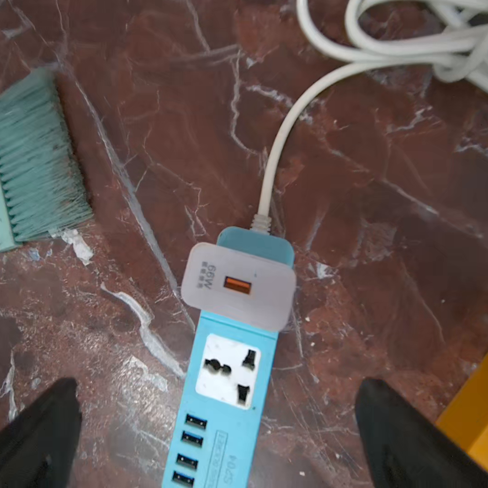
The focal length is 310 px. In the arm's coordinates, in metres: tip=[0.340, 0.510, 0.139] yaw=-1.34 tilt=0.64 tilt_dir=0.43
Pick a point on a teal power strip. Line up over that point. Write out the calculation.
Teal power strip: pixel (214, 439)
Where the gripper would land: (242, 331)
Gap right in the picture ≈ -0.018 m
Gap up in the picture ≈ -0.057 m
Picture right, in the arm's axes = (cos(yaw), sin(yaw)) = (cos(-1.34), sin(-1.34)) = (0.229, -0.973)
Picture up, in the arm's axes = (-sin(yaw), cos(yaw)) = (0.973, 0.229)
Move = gap right × picture right + gap up × picture up = -0.018 × (0.229, -0.973) + (-0.057) × (0.973, 0.229) = (-0.060, 0.004) m
Target = tip + move = (0.340, 0.510) + (-0.060, 0.004) = (0.280, 0.514) m
Distance to move = √((-0.060)² + 0.004²) = 0.060 m
Lined up to begin with (within 0.02 m)? 0.060 ≥ 0.02, so no
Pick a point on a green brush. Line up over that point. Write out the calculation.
Green brush: pixel (7, 167)
Where the gripper would land: (242, 331)
Gap right in the picture ≈ -0.186 m
Gap up in the picture ≈ 0.108 m
Picture right, in the arm's axes = (cos(yaw), sin(yaw)) = (cos(-1.34), sin(-1.34)) = (0.229, -0.973)
Picture up, in the arm's axes = (-sin(yaw), cos(yaw)) = (0.973, 0.229)
Move = gap right × picture right + gap up × picture up = -0.186 × (0.229, -0.973) + 0.108 × (0.973, 0.229) = (0.062, 0.206) m
Target = tip + move = (0.340, 0.510) + (0.062, 0.206) = (0.402, 0.716) m
Distance to move = √(0.062² + 0.206²) = 0.215 m
Lined up to begin with (within 0.02 m)? 0.215 ≥ 0.02, so no
